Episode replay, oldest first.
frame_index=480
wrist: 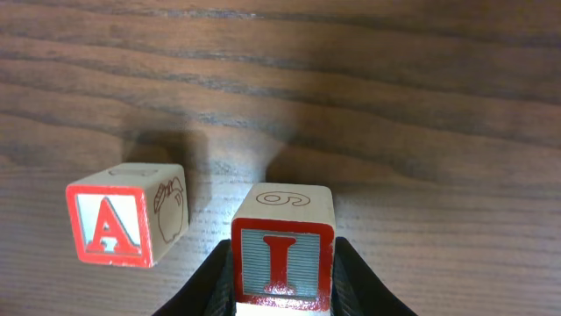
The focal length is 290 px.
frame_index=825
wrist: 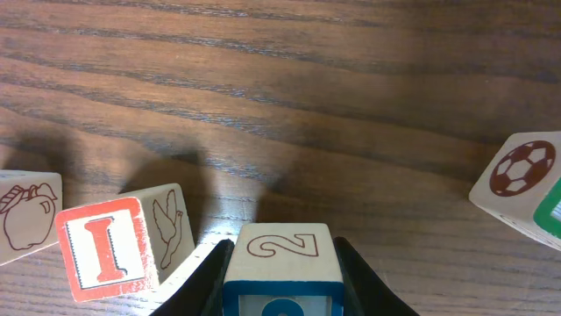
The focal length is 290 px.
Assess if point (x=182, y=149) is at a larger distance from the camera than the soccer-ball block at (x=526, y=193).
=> Yep.
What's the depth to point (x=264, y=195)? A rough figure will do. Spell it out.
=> Eleven centimetres.
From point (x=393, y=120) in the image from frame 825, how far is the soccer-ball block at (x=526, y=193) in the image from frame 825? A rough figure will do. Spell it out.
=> Five centimetres.
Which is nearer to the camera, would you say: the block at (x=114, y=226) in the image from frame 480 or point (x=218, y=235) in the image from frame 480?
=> The block at (x=114, y=226) in the image from frame 480.
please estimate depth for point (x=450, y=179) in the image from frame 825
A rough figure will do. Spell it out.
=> Eleven centimetres.
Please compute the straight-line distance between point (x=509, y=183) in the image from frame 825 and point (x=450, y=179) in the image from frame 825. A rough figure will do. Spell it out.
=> Two centimetres.
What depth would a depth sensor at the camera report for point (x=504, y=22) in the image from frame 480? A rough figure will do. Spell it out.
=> Ten centimetres.
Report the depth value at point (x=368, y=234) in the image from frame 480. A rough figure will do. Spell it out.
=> Twelve centimetres.
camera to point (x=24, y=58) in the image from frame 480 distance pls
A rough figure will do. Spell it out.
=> Twelve centimetres.
